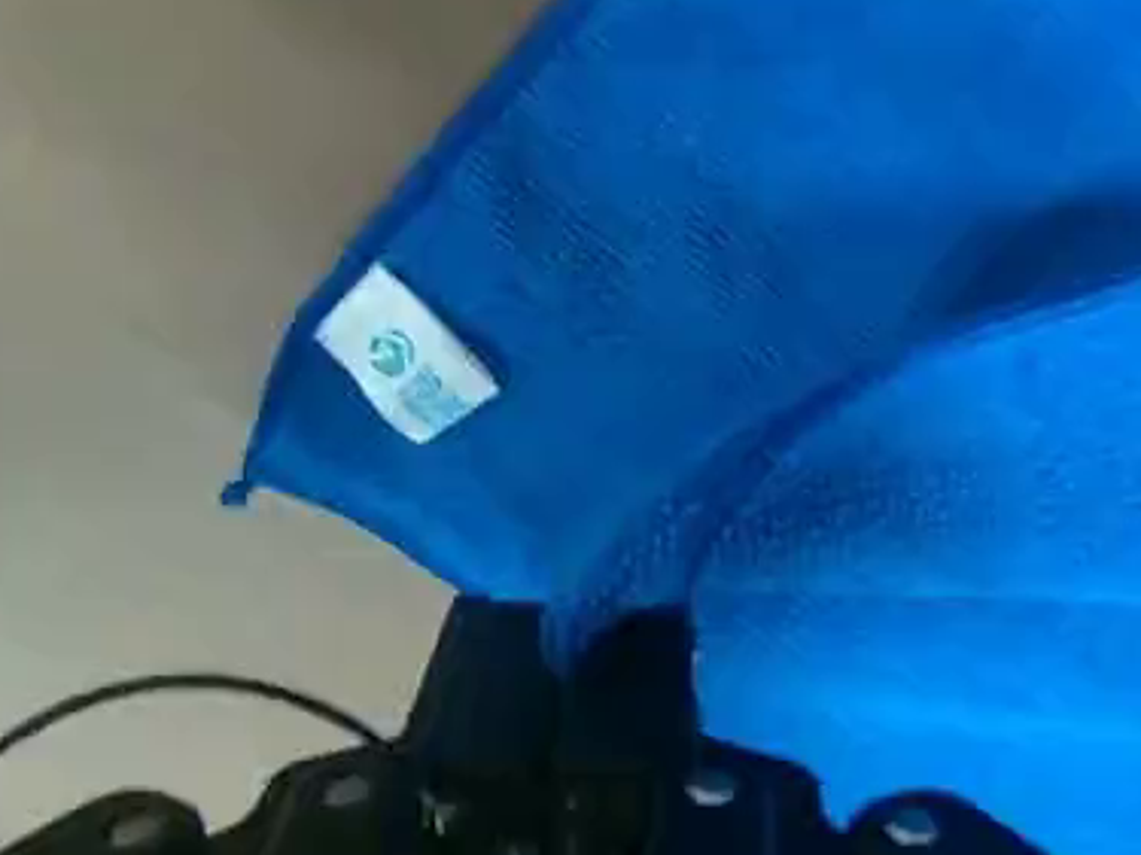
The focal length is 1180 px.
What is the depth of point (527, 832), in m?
0.11
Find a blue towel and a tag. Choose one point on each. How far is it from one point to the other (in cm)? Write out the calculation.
Blue towel: pixel (1017, 257), depth ~ 20.8 cm
Tag: pixel (403, 357), depth ~ 23.1 cm
Gap across the image ~ 11.5 cm
Depth gap = 23.1 - 20.8 = 2.3 cm
Distance = sqrt(gap across the image**2 + depth gap**2) = sqrt(11.5**2 + 2.3**2) = 11.7 cm
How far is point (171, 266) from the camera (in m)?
0.23
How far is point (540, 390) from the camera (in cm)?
23.3
